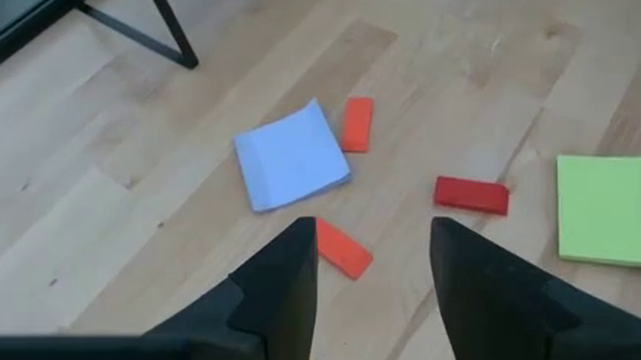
To be in the horizontal centre of the wrist-camera image, the red block at column 467, row 195 would need to be nudged to the left.
The side of the image the orange block at column 356, row 119 must move toward to reach the red block at column 467, row 195 is the right.
Looking at the image, the orange block at column 356, row 119 is positioned relative to the red block at column 467, row 195 in this vertical direction: up.
